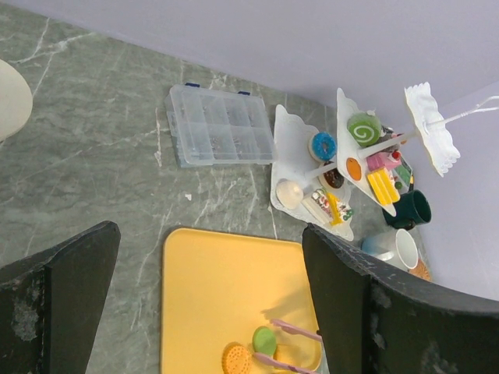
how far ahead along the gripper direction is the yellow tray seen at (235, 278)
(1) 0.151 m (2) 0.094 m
(1)
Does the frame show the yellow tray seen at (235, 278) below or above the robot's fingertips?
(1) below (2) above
(1)
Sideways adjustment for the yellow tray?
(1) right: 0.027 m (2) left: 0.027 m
(1)
